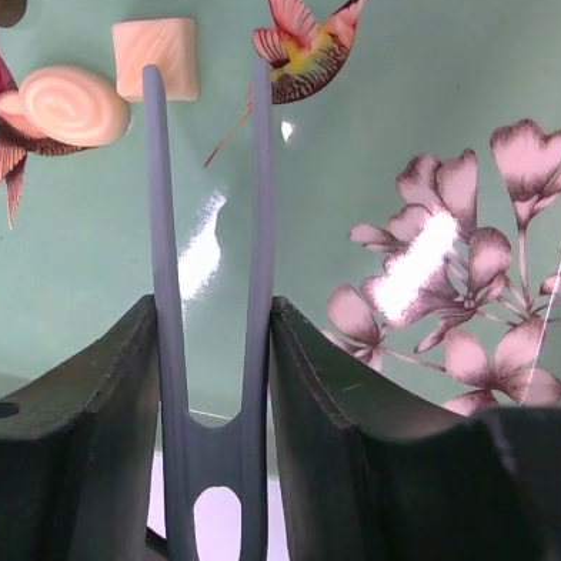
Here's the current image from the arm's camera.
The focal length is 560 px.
Q: If the left and right halves of the photo were swapped, would the part of the tray at (516, 16) end up in the left half?
(A) no
(B) yes
A: B
Q: Say the tray at (516, 16) is blown rightward. Does it drift toward the middle or the edge of the image?
(A) the middle
(B) the edge
A: B
